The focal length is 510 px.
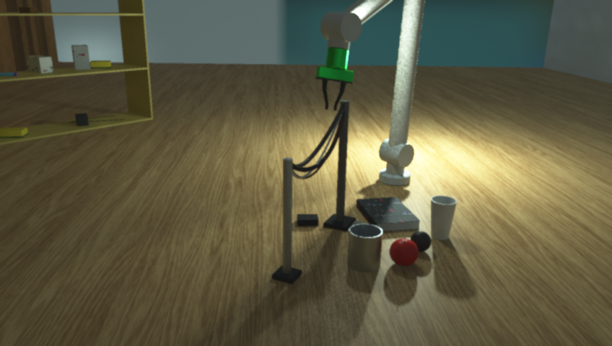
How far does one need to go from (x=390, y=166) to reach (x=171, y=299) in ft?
3.388

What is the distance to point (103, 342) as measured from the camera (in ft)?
3.260

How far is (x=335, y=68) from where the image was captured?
162.8 centimetres

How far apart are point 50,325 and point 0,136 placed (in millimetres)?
1727

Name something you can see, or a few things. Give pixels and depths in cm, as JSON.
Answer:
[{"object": "cup", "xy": [442, 216], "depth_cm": 143.3}, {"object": "ball", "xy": [421, 240], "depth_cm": 135.8}, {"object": "mug", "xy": [364, 247], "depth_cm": 125.4}, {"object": "book", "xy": [387, 214], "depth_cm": 156.3}]

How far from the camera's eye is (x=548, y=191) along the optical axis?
1871 mm

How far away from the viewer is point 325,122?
9.582 ft

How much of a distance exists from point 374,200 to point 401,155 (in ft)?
0.903

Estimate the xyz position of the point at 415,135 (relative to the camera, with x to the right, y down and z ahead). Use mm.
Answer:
(571, -194, 2647)

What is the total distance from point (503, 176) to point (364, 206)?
0.727 m

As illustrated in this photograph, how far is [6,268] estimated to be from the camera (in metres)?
1.262

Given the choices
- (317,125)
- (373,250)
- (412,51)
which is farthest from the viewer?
(317,125)

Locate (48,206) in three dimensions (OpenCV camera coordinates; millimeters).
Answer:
(-837, 109, 1648)

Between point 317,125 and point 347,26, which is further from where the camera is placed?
point 317,125

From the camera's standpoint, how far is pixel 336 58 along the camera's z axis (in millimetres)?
1603

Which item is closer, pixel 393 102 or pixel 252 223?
pixel 252 223

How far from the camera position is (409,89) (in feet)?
5.969

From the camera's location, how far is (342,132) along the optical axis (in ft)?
4.757
